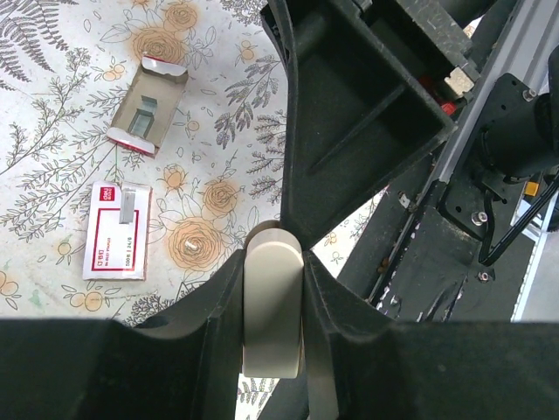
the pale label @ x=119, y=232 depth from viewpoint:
22.8 centimeters
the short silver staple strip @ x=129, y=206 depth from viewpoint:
23.5 centimeters
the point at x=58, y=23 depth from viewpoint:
27.1 centimeters
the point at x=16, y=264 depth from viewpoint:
22.3 centimeters
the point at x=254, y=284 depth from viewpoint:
11.8 centimeters
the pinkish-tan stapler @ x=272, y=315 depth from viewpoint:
12.0 centimeters
